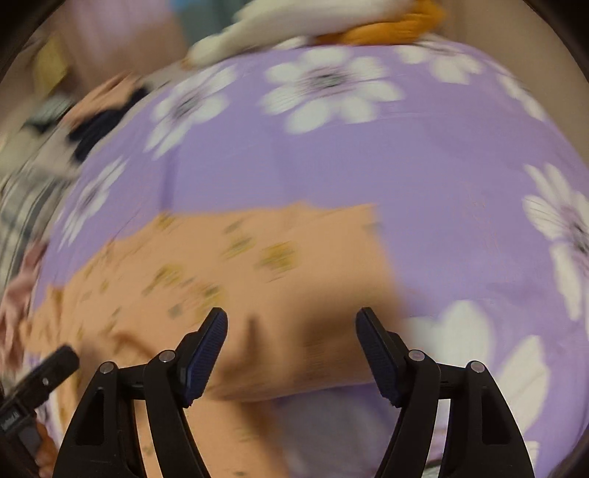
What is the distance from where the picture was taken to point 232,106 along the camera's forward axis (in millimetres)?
321

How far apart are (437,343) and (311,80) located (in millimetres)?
404

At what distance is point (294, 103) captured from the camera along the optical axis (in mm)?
293

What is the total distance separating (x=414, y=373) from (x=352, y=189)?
0.174 meters

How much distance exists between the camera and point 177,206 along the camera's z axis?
0.249 metres

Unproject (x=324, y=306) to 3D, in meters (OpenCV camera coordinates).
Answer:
(0.021, 0.036, 0.152)

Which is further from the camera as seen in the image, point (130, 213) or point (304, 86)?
point (304, 86)

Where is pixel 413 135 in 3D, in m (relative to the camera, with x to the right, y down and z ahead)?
(0.148, -0.145, 0.225)

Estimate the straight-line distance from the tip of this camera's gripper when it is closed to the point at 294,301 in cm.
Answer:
2.8

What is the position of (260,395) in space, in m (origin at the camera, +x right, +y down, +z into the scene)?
(-0.022, 0.094, 0.128)

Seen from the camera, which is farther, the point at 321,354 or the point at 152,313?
the point at 152,313

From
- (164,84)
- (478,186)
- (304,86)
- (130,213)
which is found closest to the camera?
(478,186)

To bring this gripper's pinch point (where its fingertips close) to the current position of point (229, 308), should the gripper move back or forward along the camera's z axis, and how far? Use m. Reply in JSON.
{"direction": "forward", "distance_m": 0.035}

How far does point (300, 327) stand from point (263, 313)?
2.9cm

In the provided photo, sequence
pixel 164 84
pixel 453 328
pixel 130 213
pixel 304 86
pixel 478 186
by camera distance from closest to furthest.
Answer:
1. pixel 453 328
2. pixel 478 186
3. pixel 130 213
4. pixel 304 86
5. pixel 164 84

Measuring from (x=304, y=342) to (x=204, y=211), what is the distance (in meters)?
0.171

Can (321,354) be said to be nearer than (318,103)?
Yes

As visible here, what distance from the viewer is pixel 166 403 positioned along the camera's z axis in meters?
0.049

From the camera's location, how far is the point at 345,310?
147 millimetres

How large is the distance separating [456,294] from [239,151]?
287 millimetres

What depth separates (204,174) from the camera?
0.265 meters

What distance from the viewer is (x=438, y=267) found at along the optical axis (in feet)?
0.491

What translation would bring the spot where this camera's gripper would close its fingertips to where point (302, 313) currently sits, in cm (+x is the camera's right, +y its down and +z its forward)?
(0.5, 0.5, 2.3)

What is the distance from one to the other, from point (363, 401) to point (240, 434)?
0.086 metres

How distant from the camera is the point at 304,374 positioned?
5.15 inches

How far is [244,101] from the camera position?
1.044 feet

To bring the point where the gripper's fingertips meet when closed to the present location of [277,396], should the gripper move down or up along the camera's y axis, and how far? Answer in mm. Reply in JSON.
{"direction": "down", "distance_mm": 58}
